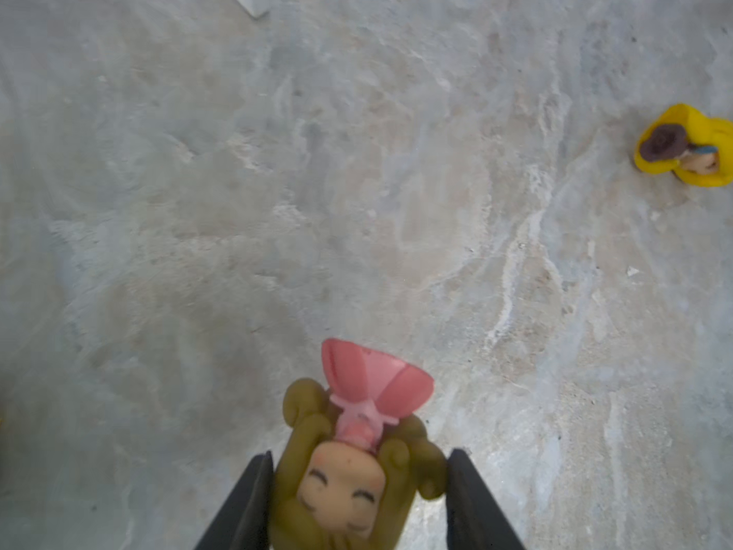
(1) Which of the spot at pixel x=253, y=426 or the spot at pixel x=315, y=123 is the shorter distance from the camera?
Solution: The spot at pixel x=253, y=426
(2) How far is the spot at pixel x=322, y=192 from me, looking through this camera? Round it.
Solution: 21 cm
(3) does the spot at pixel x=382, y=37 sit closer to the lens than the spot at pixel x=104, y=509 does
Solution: No
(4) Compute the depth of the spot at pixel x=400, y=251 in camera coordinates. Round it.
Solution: 21 cm
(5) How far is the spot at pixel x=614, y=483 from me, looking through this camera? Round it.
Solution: 21 cm
